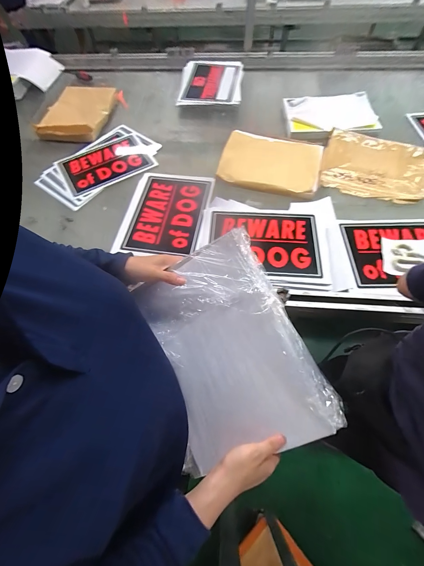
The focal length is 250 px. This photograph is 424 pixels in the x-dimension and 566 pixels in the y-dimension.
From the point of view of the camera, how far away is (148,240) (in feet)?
2.573

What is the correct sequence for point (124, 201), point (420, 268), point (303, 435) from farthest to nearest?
point (124, 201), point (420, 268), point (303, 435)

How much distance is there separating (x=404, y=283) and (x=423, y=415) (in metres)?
0.219

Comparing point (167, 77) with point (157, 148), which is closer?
point (157, 148)

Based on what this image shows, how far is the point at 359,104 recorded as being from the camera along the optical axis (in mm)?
1072

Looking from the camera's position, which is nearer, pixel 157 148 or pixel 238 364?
pixel 238 364

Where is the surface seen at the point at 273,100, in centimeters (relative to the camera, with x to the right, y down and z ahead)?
(28.3, -84.7, 115.9)

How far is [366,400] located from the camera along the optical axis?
48.7cm

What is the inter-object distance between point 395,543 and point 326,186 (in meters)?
1.486

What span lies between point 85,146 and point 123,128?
0.602 feet

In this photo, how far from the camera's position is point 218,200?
2.937 feet

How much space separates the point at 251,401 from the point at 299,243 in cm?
49.5

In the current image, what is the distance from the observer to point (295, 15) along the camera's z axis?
162.4cm

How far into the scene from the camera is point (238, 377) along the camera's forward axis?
0.421 m

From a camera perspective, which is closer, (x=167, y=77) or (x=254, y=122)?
(x=254, y=122)

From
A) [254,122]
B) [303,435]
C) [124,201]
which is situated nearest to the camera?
[303,435]

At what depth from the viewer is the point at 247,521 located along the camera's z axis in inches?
39.90

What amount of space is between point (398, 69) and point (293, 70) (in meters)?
0.535

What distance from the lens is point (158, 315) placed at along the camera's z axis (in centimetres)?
47.8

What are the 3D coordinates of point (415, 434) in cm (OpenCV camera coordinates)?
(33.4, 24.7, 40.9)

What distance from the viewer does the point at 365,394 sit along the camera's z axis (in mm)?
490

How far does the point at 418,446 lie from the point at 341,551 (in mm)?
1194

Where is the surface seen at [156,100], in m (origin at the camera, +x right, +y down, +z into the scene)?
(-0.277, -0.902, 1.239)
